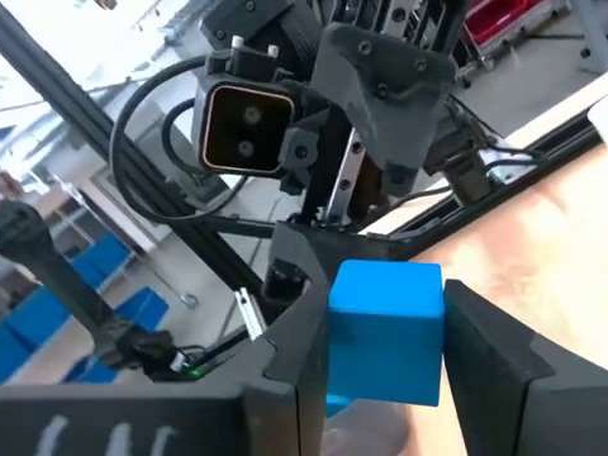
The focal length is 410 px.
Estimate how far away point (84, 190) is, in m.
3.872
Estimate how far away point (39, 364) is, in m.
3.023
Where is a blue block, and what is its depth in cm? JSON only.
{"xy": [385, 298], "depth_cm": 10.6}
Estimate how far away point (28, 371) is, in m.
2.933
